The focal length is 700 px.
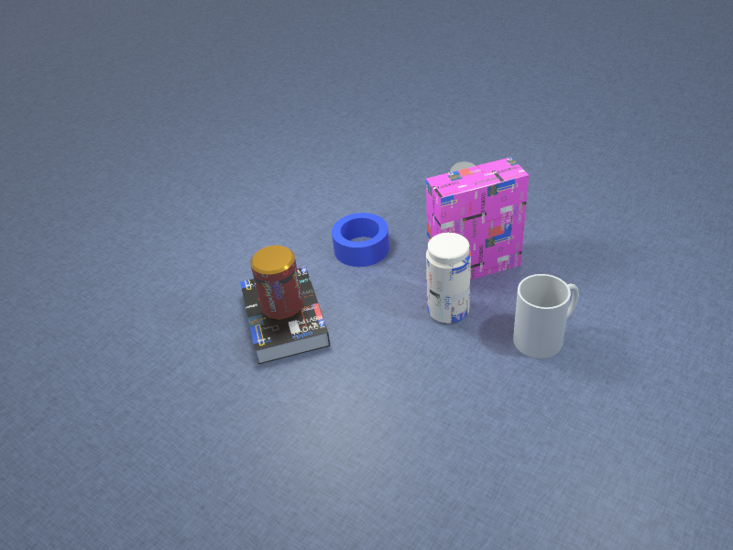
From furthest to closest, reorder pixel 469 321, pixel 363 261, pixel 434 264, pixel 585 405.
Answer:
pixel 363 261
pixel 469 321
pixel 434 264
pixel 585 405

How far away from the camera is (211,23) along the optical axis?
2.360m

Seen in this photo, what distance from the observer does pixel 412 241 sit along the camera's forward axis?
1.395 m

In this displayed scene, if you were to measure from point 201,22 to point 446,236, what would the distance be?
1606 millimetres

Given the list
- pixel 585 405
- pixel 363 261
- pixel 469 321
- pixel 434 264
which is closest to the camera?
pixel 585 405

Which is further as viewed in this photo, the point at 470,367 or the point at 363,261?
the point at 363,261

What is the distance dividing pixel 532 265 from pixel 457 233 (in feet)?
0.628

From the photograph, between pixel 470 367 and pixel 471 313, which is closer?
pixel 470 367

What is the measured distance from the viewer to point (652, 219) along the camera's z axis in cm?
139.1

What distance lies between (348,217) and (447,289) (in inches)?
12.53

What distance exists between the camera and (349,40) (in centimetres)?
216.4

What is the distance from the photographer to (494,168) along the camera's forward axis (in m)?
1.207

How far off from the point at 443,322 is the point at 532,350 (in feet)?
0.531

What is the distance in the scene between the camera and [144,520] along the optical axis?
97.4cm

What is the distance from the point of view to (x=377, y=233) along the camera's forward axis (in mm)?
1345

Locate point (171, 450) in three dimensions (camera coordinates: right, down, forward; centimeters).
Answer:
(-29.3, 26.4, 105.9)

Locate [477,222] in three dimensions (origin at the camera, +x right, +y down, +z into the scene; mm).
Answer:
(192, -91, 1213)

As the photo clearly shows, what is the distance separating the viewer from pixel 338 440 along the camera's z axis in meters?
1.050

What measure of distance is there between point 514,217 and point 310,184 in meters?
0.526

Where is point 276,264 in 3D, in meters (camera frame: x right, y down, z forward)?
(-0.147, -0.017, 1.146)

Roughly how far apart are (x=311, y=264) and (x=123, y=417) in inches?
17.66

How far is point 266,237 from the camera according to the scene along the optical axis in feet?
4.725

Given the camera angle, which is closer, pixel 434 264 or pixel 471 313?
pixel 434 264
